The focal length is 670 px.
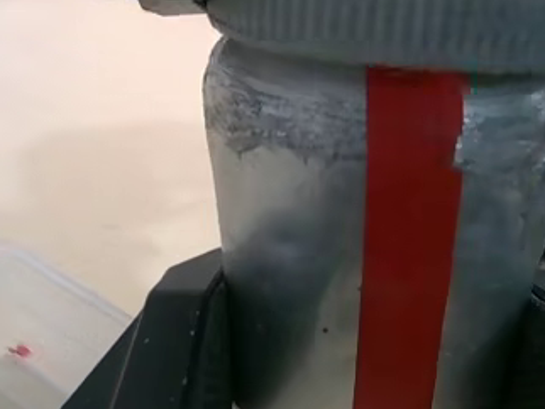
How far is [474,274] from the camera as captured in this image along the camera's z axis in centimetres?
6.8

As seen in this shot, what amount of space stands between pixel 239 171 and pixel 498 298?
3.1cm

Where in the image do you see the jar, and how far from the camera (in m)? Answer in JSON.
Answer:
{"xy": [364, 365], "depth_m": 0.072}

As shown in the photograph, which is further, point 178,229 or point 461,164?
point 178,229

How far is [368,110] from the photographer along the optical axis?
0.204 ft

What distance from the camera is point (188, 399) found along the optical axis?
0.07 meters

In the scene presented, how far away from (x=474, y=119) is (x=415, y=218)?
0.036ft

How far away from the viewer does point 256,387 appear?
0.271 feet

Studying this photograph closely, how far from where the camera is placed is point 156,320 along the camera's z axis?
0.07m

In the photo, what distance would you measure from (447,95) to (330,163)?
1.3 cm

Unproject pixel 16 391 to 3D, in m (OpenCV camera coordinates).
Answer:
(-0.087, 0.064, 0.230)

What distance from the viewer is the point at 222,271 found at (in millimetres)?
86

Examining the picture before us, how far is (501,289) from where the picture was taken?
2.79 inches

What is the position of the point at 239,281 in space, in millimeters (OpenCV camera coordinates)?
(-4, 9, 79)

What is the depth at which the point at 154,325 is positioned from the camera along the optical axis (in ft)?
0.25

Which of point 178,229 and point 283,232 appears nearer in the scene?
point 283,232

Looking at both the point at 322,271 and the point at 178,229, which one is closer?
the point at 322,271

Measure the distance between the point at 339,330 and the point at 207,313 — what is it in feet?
0.05
